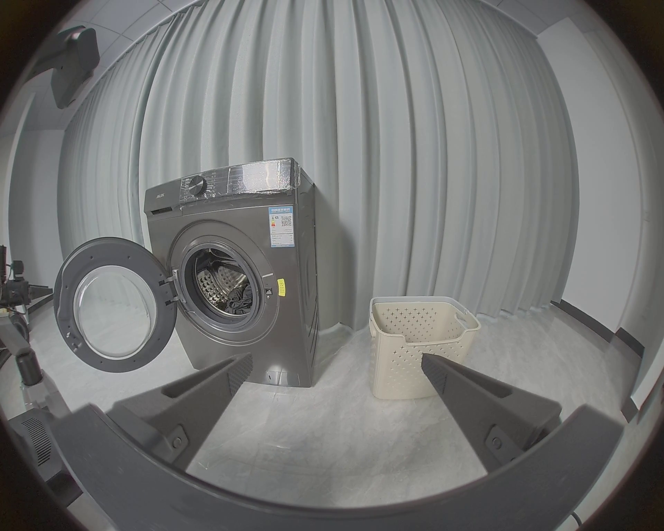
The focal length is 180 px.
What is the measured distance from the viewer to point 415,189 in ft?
2.710

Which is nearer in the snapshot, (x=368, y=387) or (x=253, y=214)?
(x=253, y=214)

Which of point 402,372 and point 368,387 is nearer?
point 402,372

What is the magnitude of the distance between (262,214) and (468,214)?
3.315 feet

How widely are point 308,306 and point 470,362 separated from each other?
0.867m

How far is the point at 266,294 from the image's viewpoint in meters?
0.535

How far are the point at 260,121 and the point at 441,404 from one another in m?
1.625

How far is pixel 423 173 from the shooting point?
0.787 metres

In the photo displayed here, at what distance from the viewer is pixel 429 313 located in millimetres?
721

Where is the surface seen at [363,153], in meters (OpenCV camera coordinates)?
(0.152, -0.529, 0.763)

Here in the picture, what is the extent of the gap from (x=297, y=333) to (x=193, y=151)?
3.864 ft

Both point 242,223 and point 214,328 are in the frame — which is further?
point 214,328

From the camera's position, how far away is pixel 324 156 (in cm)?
78.3

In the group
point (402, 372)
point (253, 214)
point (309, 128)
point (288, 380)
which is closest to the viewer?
point (253, 214)

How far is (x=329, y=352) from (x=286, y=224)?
71.4 cm

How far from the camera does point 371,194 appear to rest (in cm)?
85.6

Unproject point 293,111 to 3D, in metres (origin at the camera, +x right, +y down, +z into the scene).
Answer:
(-0.204, -0.798, 0.749)

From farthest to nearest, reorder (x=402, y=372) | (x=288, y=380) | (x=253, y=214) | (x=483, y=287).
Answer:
(x=483, y=287) → (x=288, y=380) → (x=402, y=372) → (x=253, y=214)

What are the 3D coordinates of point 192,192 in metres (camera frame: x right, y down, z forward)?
(-0.406, -0.212, 0.419)

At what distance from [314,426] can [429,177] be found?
1.188 meters

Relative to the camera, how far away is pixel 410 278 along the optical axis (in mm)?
955

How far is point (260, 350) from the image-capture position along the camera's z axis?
59.4 centimetres

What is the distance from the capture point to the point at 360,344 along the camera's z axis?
0.937m
